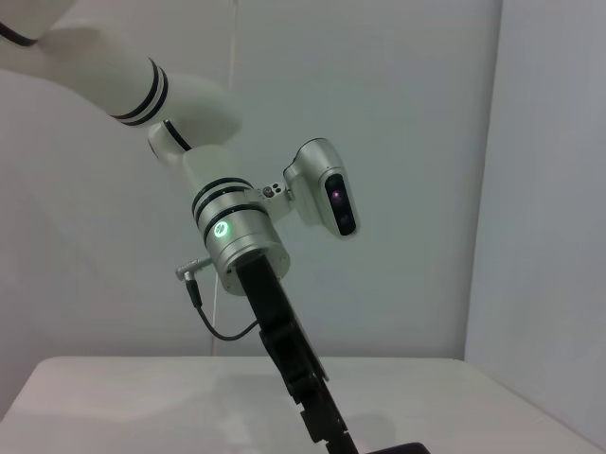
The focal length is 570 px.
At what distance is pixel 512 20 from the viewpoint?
83.7 cm

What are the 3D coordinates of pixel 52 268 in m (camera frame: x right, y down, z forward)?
(-0.328, 0.050, 0.739)

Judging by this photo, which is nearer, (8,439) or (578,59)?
(8,439)

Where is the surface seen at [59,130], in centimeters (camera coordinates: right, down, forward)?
(-31.1, -12.2, 71.9)

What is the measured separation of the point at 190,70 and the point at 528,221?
0.494 m

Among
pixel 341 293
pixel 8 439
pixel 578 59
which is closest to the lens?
pixel 8 439

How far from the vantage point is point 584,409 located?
661mm

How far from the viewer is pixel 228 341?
821 millimetres

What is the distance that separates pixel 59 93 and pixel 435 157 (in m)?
0.527

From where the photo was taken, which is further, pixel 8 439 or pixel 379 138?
pixel 379 138

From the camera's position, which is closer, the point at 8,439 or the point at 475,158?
the point at 8,439

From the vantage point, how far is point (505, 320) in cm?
82.1

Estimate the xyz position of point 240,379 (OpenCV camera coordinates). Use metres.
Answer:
(-0.088, 0.192, 0.729)

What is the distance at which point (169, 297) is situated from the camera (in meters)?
0.787

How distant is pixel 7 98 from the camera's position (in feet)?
2.285

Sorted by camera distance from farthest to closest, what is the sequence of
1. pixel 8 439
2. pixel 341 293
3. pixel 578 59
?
pixel 341 293
pixel 578 59
pixel 8 439

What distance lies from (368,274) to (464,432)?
28.8 cm

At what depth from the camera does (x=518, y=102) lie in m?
0.814

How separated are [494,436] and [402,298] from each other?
28.5cm

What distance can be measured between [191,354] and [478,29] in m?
0.632

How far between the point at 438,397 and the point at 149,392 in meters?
0.360

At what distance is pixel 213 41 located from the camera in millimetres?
755

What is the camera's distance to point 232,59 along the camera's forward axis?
76.5 centimetres
